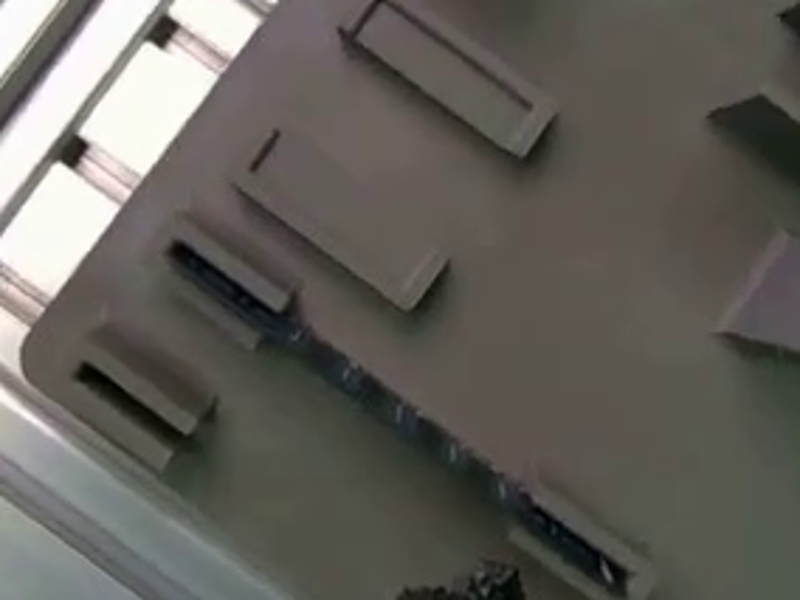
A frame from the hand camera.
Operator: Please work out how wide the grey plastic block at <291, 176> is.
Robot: 1.8 cm
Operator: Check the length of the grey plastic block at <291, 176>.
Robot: 5.4 cm
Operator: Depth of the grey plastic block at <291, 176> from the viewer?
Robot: 28.1 cm
